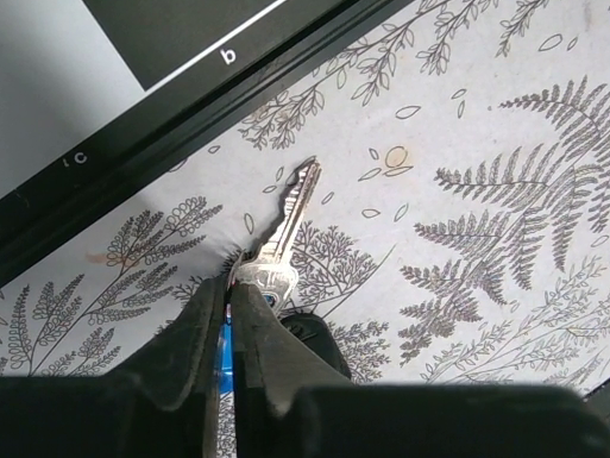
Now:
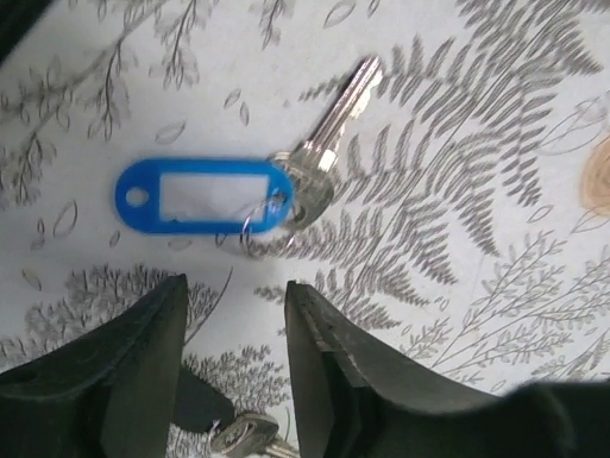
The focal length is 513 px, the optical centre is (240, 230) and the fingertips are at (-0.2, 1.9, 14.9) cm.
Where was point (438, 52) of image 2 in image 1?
[593, 92]
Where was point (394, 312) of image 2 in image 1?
[481, 307]
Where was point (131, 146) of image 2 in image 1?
[377, 115]
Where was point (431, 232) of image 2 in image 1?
[531, 241]
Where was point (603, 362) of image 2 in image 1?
[589, 378]
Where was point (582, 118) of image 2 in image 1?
out of view
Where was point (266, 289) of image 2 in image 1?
[410, 268]
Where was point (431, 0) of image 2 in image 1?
[605, 49]
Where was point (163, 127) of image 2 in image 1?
[406, 105]
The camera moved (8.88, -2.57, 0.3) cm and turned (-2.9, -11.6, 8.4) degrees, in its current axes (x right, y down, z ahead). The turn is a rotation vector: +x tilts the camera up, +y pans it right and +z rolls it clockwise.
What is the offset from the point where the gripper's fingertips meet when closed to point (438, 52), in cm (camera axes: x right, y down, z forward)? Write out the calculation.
Match in image 1: (593, 92)
Lens distortion: small
Without the rotation = (593, 92) rotated by (2.9, 11.6, -8.4) degrees = (750, -34)
Parallax in x = 750 − 438 = 312 px
Pixels from centre = 750 − 240 = 510 px
Depth = (focal length × move right − pixels from centre × move ahead) / parallax = (513 × 8.88 − 510 × 0.3) / 312 = (4555.44 − 153) / 312 = 4402.44 / 312 = 14.1 cm
Right of the camera = (x − centre x) × depth / focal length = (438 − 240) × 14.1 / 513 = 5.4 cm
Down from the camera = (y − centre y) × depth / focal length = (52 − 230) × 14.1 / 513 = -4.9 cm
From the fingertips = (right, down, depth) − fingertips = (5.4, -4.9, 14.1) − (-0.2, 1.9, 14.9) = (5.6, -6.8, -0.8) cm
Between the fingers? no
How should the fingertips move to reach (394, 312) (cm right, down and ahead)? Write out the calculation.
Match in image 1: (481, 307)
Lens distortion: small
Without the rotation = (481, 307) rotated by (2.9, 11.6, -8.4) degrees = (630, 240)
Parallax in x = 630 − 394 = 236 px
Pixels from centre = 630 − 240 = 390 px
Depth = (focal length × move right − pixels from centre × move ahead) / parallax = (513 × 8.88 − 390 × 0.3) / 236 = (4555.44 − 117) / 236 = 4438.44 / 236 = 18.8 cm
Right of the camera = (x − centre x) × depth / focal length = (394 − 240) × 18.8 / 513 = 5.6 cm
Down from the camera = (y − centre y) × depth / focal length = (312 − 230) × 18.8 / 513 = 3.0 cm
From the fingertips = (right, down, depth) − fingertips = (5.6, 3.0, 18.8) − (-0.2, 1.9, 14.9) = (5.8, 1.1, 3.9) cm
Between the fingers? no
